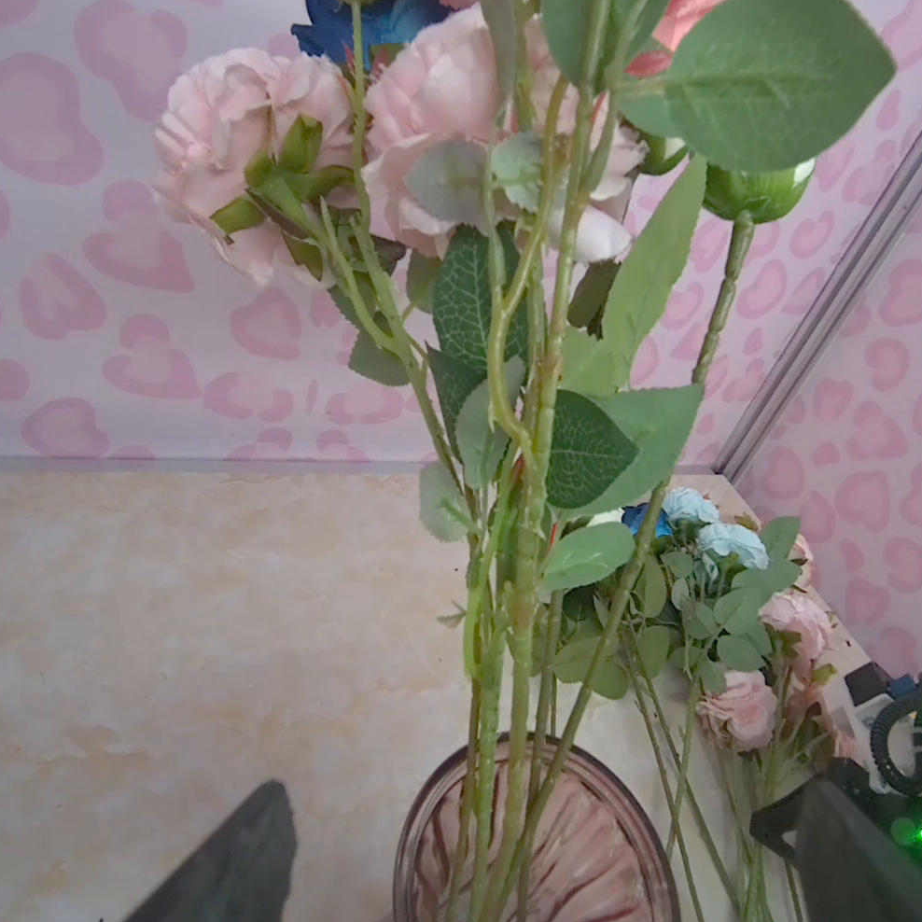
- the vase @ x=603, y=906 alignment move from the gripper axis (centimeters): right: 2.5; down: 14.6
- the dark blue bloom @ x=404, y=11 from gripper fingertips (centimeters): 24.4
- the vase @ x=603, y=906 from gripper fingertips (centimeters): 16.5
